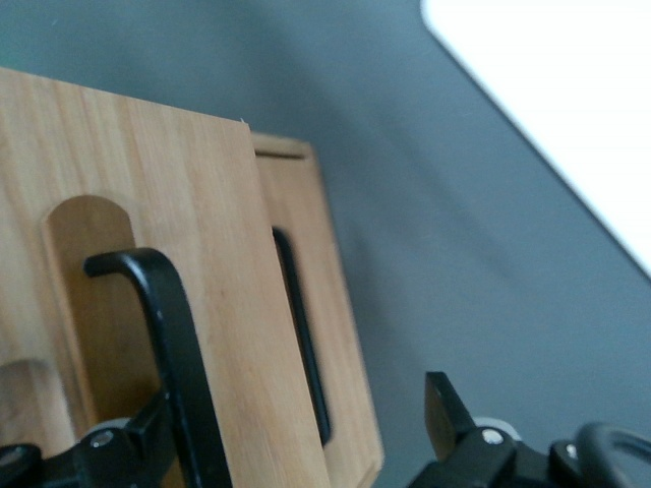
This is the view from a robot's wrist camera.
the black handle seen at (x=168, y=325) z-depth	12.0 cm
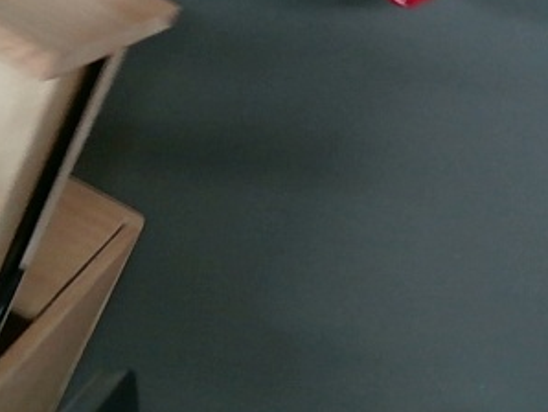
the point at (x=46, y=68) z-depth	30.1 cm
